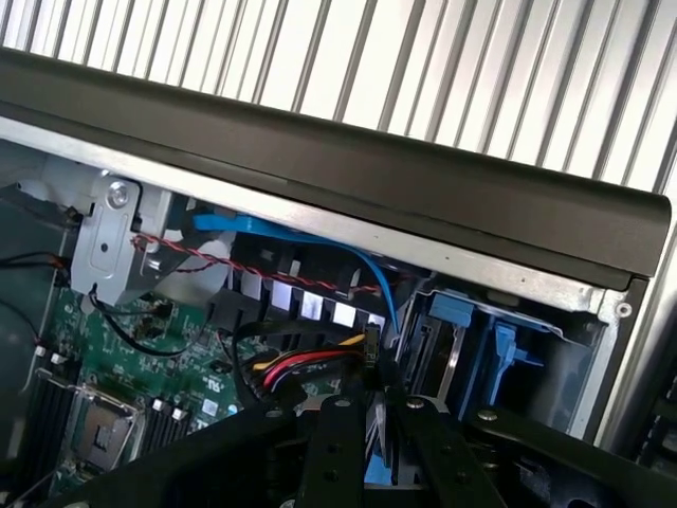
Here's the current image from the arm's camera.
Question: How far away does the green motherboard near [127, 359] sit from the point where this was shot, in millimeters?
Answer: 382 millimeters.

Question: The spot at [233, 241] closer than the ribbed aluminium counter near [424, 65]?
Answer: Yes.

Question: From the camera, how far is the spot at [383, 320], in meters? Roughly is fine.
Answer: 0.24 meters.

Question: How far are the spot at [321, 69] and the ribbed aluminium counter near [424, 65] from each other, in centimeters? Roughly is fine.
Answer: 9 centimeters.

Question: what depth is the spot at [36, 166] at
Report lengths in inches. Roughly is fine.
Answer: 12 inches.

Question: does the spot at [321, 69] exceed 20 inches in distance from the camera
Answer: No.

